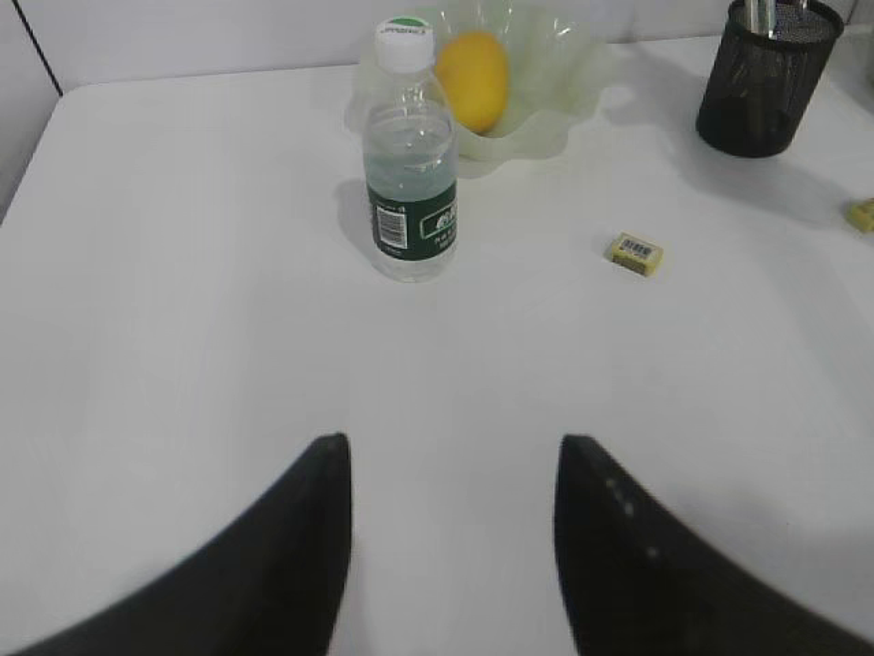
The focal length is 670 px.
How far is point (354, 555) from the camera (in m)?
0.35
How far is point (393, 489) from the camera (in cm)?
37.2
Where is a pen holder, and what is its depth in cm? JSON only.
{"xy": [766, 75], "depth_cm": 50.1}
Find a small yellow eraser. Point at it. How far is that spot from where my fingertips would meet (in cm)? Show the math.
Where the fingertips would meet: at (452, 501), depth: about 12.0 cm
Small yellow eraser: at (632, 253), depth: about 47.4 cm
Forward = object depth - fingertip depth = 47.4 - 12.0 = 35.4 cm
Right of the fingertips: about 13.5 cm
Down from the fingertips: about -7.0 cm
Straight-line distance = sqrt(forward^2 + right^2 + down^2) = sqrt(35.4^2 + 13.5^2 + (-7.0)^2) = 38.5 cm
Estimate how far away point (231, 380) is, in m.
0.42
